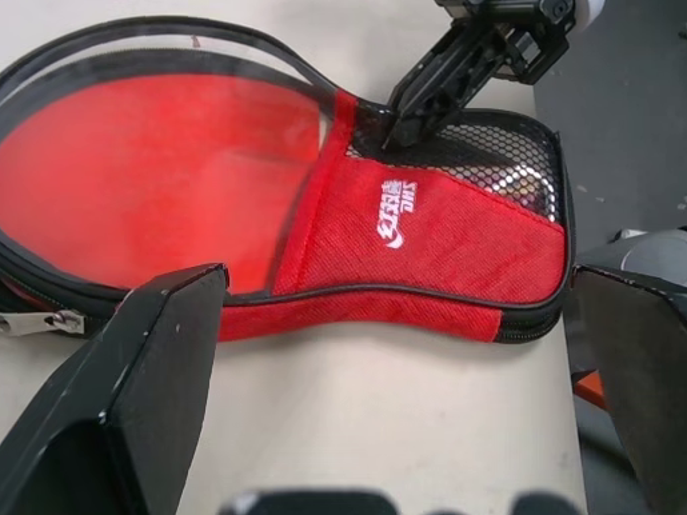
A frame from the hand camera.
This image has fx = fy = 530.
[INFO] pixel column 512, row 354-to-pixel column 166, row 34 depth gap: 5 centimeters
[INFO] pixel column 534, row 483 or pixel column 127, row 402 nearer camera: pixel column 127, row 402
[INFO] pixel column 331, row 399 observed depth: 21 centimeters
